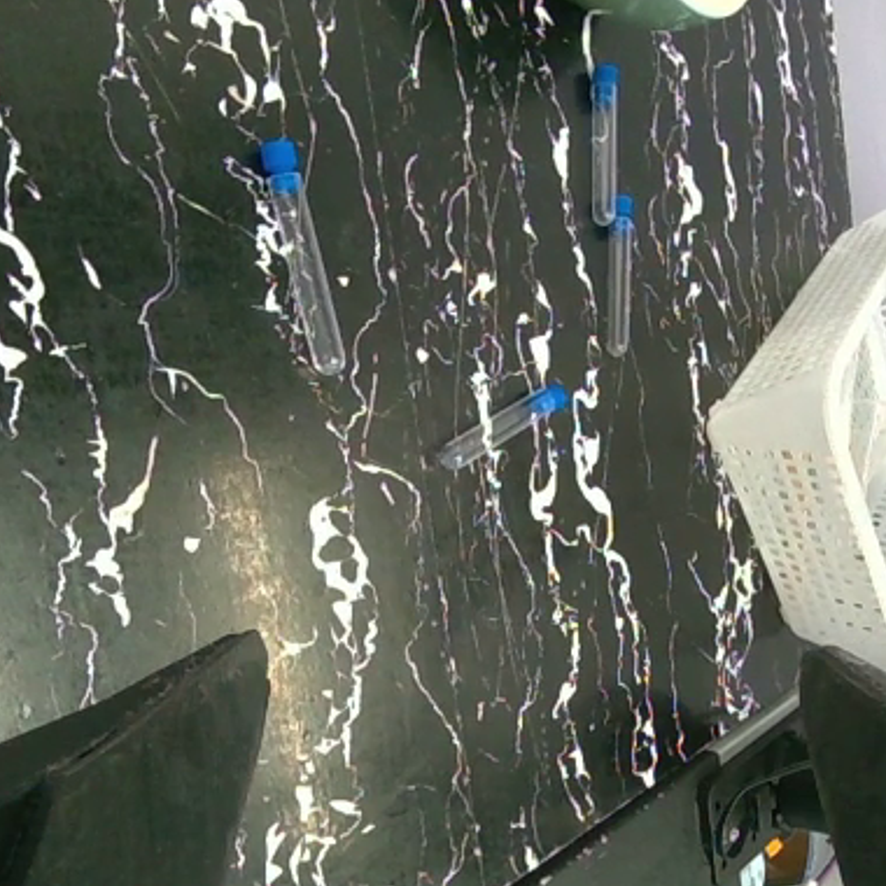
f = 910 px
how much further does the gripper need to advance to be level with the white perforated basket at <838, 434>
Along the tool axis, the white perforated basket sits beyond the tool tip by 10.9 inches.

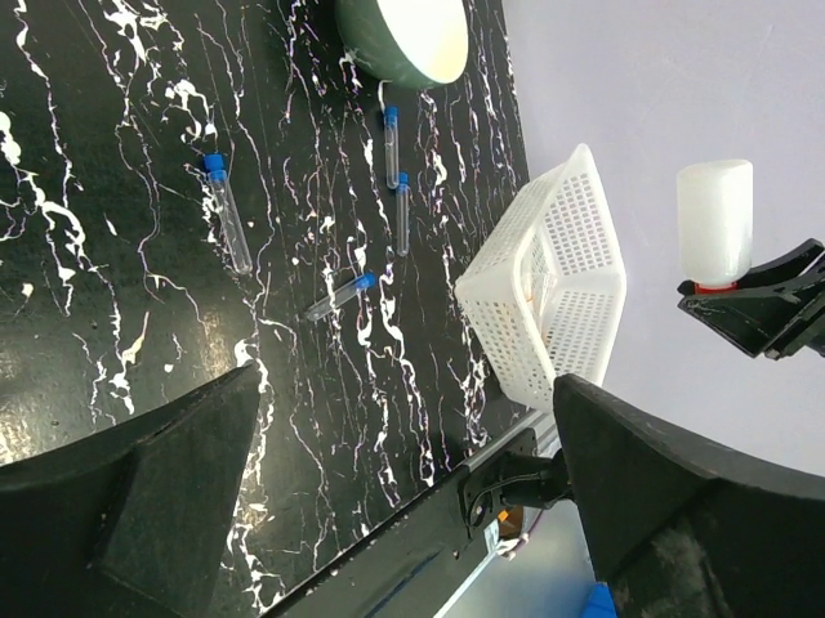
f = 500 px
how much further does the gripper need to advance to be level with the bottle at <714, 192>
Along the tool axis, the bottle at <714, 192> sits beyond the tool tip by 10.9 inches.

